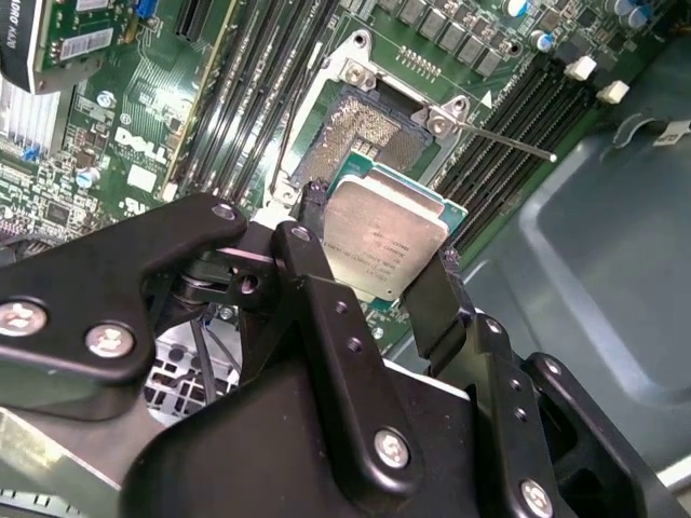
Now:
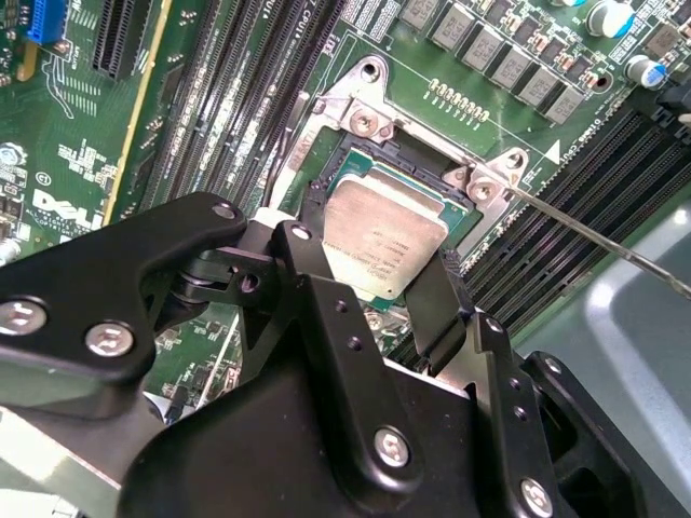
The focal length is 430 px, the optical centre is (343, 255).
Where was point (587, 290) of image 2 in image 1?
[521, 210]
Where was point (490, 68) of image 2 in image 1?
[439, 38]
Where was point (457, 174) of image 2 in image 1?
[420, 114]
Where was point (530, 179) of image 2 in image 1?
[472, 119]
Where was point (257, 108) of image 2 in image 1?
[282, 66]
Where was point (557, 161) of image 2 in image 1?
[490, 106]
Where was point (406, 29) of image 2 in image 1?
[383, 11]
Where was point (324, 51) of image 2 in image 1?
[329, 26]
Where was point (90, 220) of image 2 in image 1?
[155, 152]
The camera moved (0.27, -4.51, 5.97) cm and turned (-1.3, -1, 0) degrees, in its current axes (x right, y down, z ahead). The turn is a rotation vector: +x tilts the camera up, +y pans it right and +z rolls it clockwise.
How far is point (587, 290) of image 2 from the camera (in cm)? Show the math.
Match in image 1: (521, 210)
Lens distortion: small
Without the rotation = (521, 210) rotated by (1.3, 1, 0) degrees = (530, 200)
Shift in y = 200 - 290 = -90 px
Pixels from centre = 200 - 255 = -55 px
Depth = (focal length * move down - pixels from centre * move ahead) / shift = (430 * (-4.51) - (-55) * 5.97) / (-90) = (-1939.3 - (-328.35)) / (-90) = -1610.95 / (-90) = 17.9 cm
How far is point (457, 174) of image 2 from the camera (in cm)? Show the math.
Match in image 1: (420, 114)
Lens distortion: small
Without the rotation = (420, 114) rotated by (1.3, 1, 0) degrees = (428, 103)
Shift in y = 103 - 174 = -71 px
Pixels from centre = 103 - 255 = -152 px
Depth = (focal length * move down - pixels from centre * move ahead) / shift = (430 * (-4.51) - (-152) * 5.97) / (-71) = (-1939.3 - (-907.44)) / (-71) = -1031.86 / (-71) = 14.5 cm
